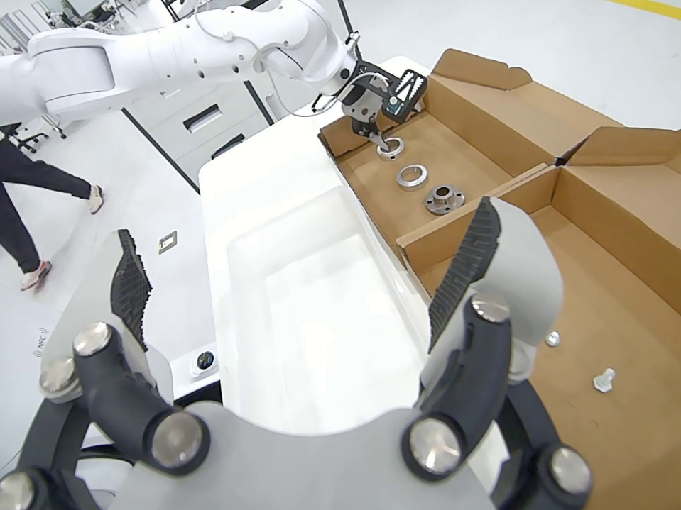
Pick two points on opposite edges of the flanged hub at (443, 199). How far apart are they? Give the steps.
Physical span ≈ 5.6 cm
Endpoints: (426, 208), (460, 191)
Span in pixels = √((460 − 426)² + (208 − 191)²) = 38 px
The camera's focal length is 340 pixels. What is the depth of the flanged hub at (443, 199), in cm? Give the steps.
Distance from the camera = focal length × physical span ÷ span in pixels = 340 × 5.6 ÷ 38 = 50.1 cm
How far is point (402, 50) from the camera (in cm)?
219.0
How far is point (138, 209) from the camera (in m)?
2.210
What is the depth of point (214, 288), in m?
0.584
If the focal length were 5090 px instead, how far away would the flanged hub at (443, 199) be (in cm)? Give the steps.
Distance from the camera = focal length × physical span ÷ span in pixels = 5090 × 5.6 ÷ 38 = 750.1 cm
